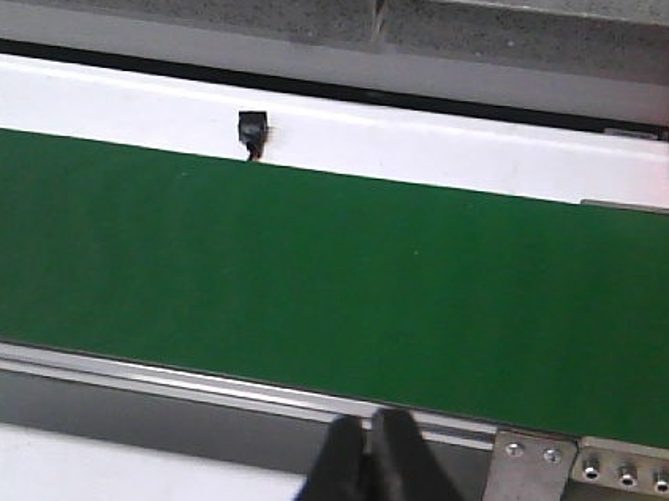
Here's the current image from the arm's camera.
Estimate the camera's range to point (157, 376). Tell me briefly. In this image, the depth of point (157, 376) is roughly 35.0 centimetres.
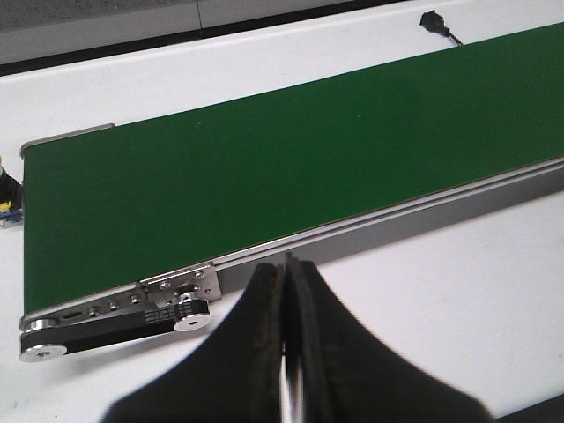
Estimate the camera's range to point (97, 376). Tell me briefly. In this image, the depth of point (97, 376) is roughly 33.2 centimetres.
